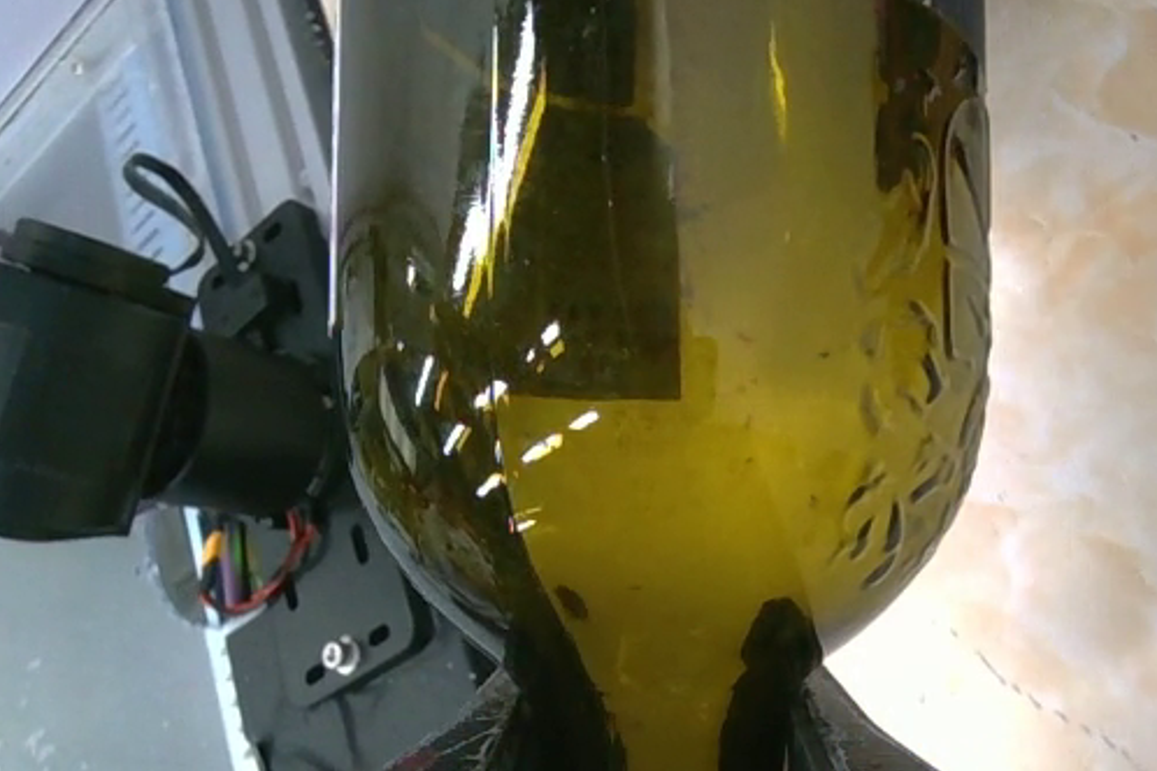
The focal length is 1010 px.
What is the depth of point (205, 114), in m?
0.458
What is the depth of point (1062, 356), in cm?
25.8
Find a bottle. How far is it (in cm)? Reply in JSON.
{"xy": [660, 142], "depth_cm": 9.1}
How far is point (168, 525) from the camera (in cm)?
43.4
